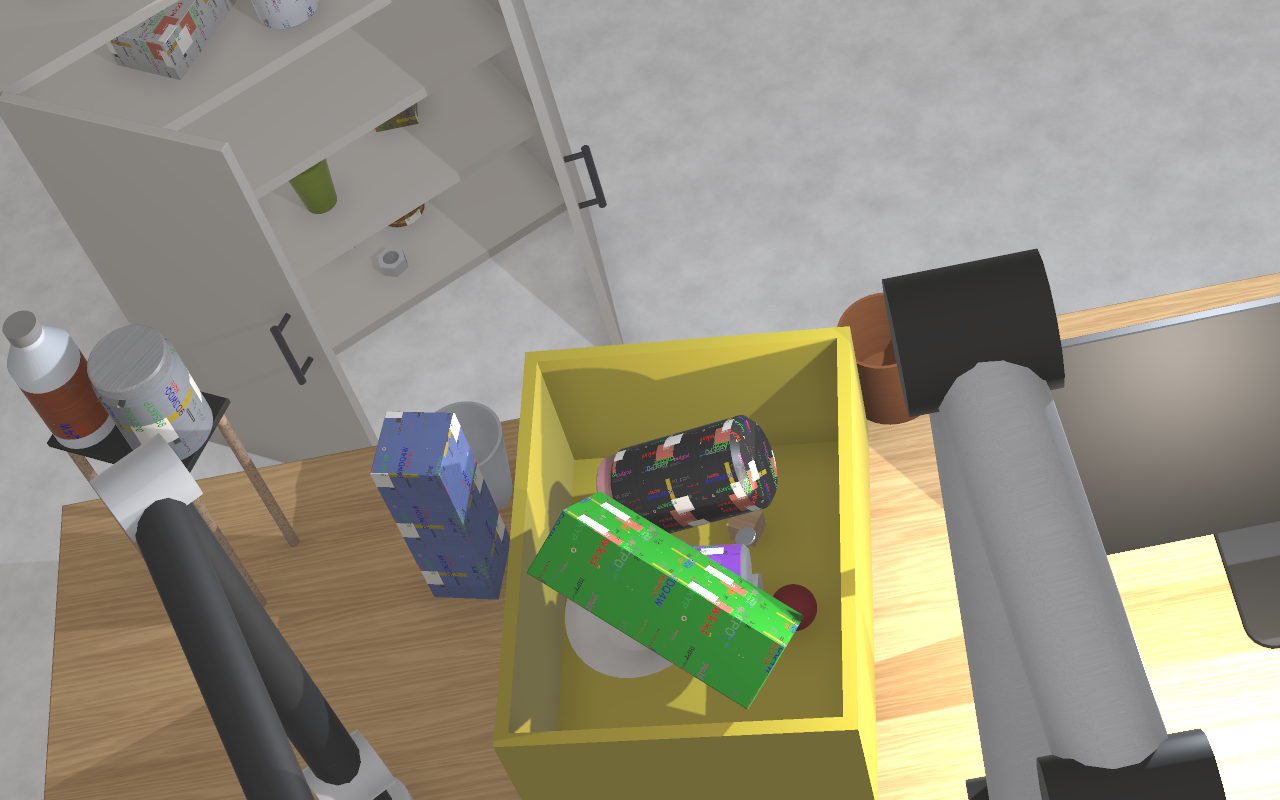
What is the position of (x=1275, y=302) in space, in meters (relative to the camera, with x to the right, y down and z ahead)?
(0.474, -0.073, 1.652)

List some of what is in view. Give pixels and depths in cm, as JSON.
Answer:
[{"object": "bottle", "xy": [55, 381], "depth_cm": 190.2}, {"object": "box", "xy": [441, 504], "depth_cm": 196.3}]

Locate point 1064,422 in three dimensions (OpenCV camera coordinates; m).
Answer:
(0.334, 0.018, 1.745)

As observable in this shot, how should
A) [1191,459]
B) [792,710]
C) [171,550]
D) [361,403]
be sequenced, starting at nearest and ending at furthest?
[171,550] → [1191,459] → [792,710] → [361,403]

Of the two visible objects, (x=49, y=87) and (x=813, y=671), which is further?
(x=49, y=87)

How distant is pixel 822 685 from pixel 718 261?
1288 millimetres

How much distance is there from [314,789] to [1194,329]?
32.17 inches

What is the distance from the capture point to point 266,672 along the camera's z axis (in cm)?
176.1

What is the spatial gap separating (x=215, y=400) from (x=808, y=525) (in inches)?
22.01

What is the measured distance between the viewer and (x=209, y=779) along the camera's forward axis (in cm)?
204.6

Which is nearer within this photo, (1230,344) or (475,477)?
(1230,344)

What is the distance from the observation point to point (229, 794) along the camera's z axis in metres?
2.033

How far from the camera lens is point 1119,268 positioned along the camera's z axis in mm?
3050

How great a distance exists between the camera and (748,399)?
6.804ft

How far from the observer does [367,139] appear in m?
3.180

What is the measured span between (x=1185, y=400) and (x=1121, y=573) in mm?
297

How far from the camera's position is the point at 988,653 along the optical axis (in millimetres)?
1529

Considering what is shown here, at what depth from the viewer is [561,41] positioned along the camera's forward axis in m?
3.495
